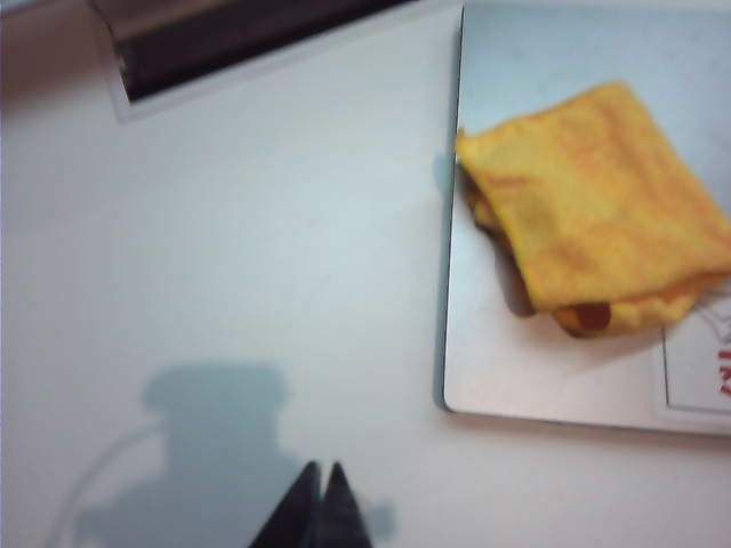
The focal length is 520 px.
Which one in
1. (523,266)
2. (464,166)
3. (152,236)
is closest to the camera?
(523,266)

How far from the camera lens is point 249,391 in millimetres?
363

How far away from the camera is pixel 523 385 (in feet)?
1.10

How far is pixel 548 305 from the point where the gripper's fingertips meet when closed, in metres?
0.24

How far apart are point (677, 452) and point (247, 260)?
32.3 cm

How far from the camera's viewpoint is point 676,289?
1.069 ft

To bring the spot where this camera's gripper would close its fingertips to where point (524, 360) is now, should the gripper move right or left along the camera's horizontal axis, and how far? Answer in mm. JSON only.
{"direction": "right", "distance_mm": 108}

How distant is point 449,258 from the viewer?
0.37 m

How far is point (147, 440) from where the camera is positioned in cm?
35.7

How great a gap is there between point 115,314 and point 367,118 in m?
0.24

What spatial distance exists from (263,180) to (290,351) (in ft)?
0.45

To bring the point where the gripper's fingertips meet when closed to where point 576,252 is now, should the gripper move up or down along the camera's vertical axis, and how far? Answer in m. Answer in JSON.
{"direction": "up", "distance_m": 0.051}

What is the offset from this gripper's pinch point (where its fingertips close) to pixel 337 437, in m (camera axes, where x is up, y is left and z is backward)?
(-0.072, 0.016, -0.256)

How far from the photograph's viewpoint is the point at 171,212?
407mm

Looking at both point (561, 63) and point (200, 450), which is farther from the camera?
point (561, 63)

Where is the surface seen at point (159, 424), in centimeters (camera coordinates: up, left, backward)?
(-10.3, 14.9, -35.9)

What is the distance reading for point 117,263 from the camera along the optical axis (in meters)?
0.40

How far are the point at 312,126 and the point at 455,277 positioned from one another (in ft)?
0.57

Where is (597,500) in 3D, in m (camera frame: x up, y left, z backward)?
(-0.143, -0.142, -0.332)

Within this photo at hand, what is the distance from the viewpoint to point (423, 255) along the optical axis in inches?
15.20

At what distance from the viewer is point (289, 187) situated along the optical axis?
40.8 centimetres

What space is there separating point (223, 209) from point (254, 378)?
135 millimetres

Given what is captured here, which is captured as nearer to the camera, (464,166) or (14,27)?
(464,166)

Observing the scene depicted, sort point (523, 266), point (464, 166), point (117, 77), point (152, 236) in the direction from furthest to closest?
point (117, 77)
point (152, 236)
point (464, 166)
point (523, 266)

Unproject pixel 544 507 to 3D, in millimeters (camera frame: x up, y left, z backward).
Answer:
(-148, -108, -332)

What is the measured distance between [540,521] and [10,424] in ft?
1.20

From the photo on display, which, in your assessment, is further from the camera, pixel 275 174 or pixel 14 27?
pixel 14 27
